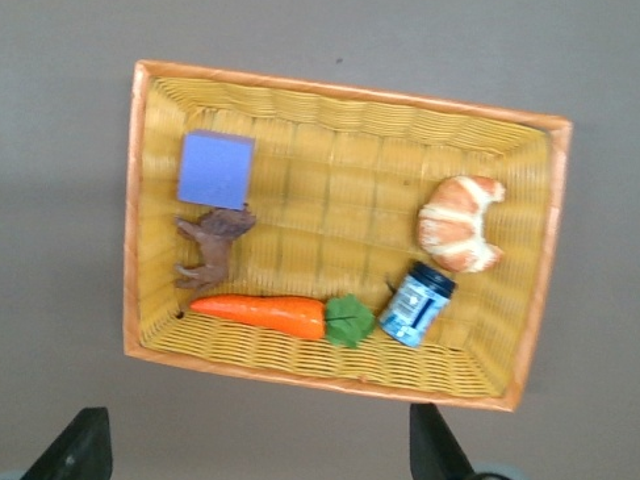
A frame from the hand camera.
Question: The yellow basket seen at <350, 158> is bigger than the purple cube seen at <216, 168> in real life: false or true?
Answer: True.

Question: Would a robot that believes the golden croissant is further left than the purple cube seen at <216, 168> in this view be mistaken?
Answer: Yes.

